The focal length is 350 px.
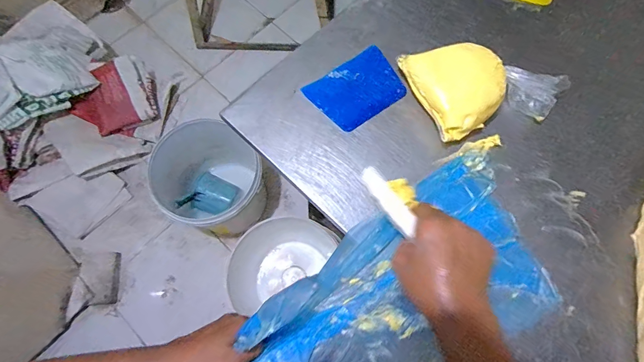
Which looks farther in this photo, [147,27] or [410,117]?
[147,27]

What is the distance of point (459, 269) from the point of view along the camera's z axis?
301mm

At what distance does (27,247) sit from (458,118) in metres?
1.633

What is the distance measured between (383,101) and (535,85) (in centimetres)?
20.6

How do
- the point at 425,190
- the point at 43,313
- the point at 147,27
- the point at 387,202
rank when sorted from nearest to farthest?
the point at 387,202 → the point at 425,190 → the point at 43,313 → the point at 147,27

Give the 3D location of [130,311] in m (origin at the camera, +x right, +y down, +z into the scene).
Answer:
(-0.742, 0.506, 1.362)

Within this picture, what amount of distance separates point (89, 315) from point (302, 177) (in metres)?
1.305

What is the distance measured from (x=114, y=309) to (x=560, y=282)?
147.1cm

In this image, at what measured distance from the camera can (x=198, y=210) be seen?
4.254 ft

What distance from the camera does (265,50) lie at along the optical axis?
180.3 cm

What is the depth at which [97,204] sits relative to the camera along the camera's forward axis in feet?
4.867

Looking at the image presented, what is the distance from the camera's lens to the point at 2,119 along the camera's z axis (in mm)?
1353

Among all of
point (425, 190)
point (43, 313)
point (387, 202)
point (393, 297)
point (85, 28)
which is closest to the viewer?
point (387, 202)

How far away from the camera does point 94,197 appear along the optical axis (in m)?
1.488

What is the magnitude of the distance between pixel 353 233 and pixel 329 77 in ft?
0.751

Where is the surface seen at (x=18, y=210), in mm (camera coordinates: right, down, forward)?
(-1233, 122, 1425)

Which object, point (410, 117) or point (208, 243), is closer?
point (410, 117)

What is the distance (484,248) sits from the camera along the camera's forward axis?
315mm

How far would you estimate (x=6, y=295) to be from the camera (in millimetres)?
1240

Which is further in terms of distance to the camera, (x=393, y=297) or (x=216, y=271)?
(x=216, y=271)

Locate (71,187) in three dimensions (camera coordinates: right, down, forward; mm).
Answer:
(-1061, 27, 1486)

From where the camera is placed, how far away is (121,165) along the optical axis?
1.496 meters

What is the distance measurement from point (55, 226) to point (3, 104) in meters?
0.499
